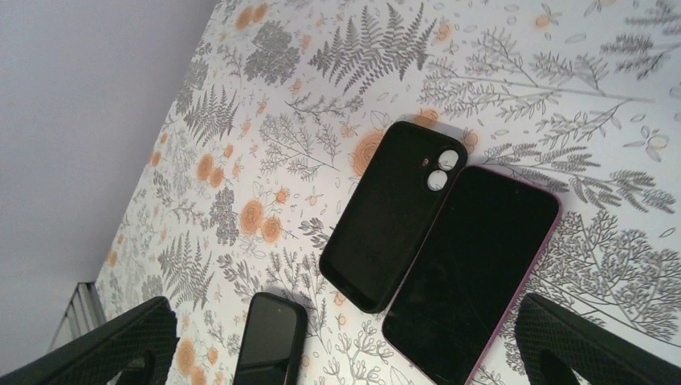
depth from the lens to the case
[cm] 28.2 cm
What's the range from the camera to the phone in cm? 23.0 cm
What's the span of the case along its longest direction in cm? 15.4 cm
